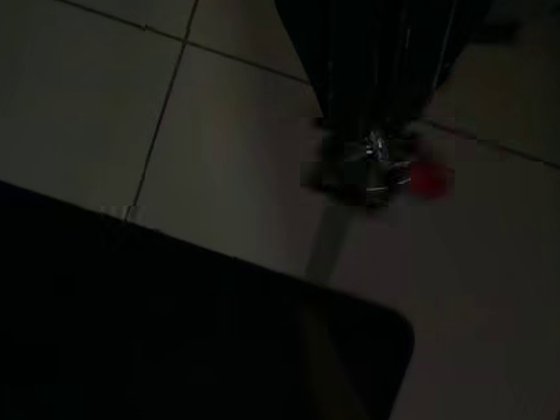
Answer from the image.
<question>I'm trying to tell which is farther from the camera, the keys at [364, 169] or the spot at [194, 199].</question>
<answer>The spot at [194, 199].</answer>
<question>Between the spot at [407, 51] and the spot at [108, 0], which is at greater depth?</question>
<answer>The spot at [108, 0].</answer>
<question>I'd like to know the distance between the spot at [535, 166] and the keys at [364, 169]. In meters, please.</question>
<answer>About 0.60 m.</answer>
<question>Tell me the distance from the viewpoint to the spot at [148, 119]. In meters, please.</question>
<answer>About 0.69 m.</answer>
